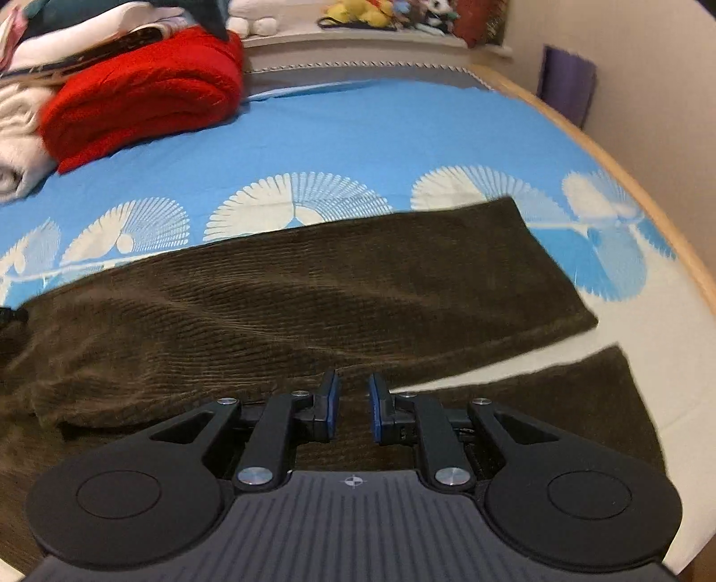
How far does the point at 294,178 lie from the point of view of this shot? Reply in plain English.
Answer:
From the viewpoint of this photo, the point at 294,178 is 52.6 cm away.
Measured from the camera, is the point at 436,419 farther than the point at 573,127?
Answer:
No.
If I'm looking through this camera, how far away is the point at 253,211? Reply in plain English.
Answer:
The point at 253,211 is at a depth of 47.3 cm.
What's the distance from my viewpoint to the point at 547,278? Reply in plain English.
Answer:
The range from the camera to the point at 547,278 is 38.5 cm.
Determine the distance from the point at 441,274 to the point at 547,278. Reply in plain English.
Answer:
From the point at 441,274 to the point at 547,278 it is 14.9 cm.
